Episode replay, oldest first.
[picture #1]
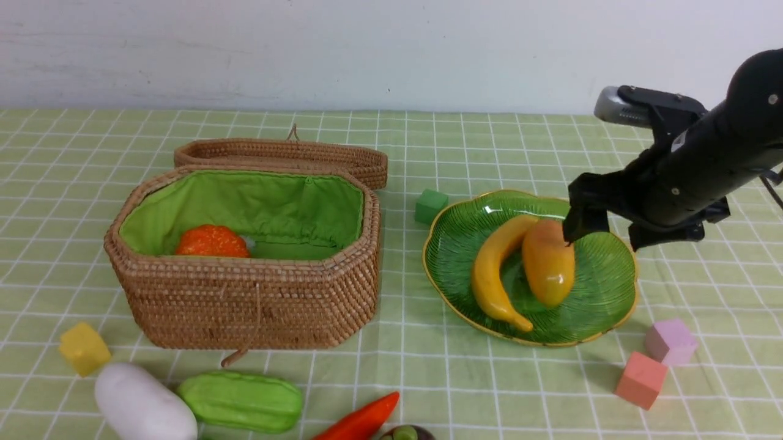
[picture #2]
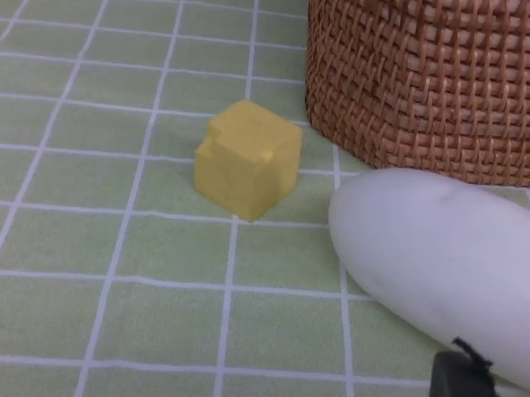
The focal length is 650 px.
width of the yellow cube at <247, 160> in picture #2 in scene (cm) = 4.7
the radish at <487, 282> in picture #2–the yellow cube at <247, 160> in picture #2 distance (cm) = 10.7
